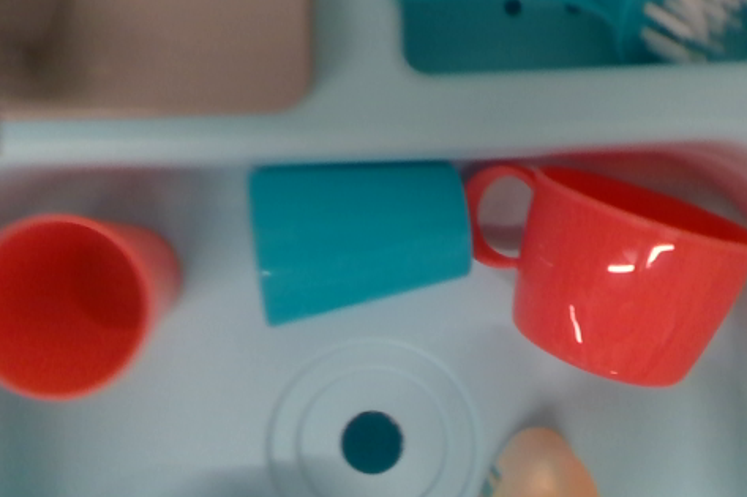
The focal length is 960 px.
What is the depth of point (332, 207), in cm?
23.6
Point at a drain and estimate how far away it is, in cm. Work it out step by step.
Position in the image: (371, 442)
Edge pixels: (371, 411), (371, 474)
Span in pixels = 474 - 411 = 63 px
Real span ≈ 1.8 cm
Distance = focal length · real span / span in pixels = 960 · 1.8 / 63 = 27.4 cm
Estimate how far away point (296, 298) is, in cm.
23.6
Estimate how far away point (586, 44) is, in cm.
24.6
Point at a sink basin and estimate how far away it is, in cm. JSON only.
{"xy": [218, 352], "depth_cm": 27.0}
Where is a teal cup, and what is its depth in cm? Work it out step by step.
Position in the image: (357, 239)
Edge pixels: (256, 247), (466, 222)
Span in pixels = √((466 - 256)² + (247 - 222)²) = 211 px
Real span ≈ 5.2 cm
Distance = focal length · real span / span in pixels = 960 · 5.2 / 211 = 23.7 cm
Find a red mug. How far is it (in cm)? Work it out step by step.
Position in the image: (621, 276)
Edge pixels: (561, 358), (627, 184)
Span in pixels = √((627 - 561)² + (358 - 184)²) = 186 px
Real span ≈ 4.7 cm
Distance = focal length · real span / span in pixels = 960 · 4.7 / 186 = 24.3 cm
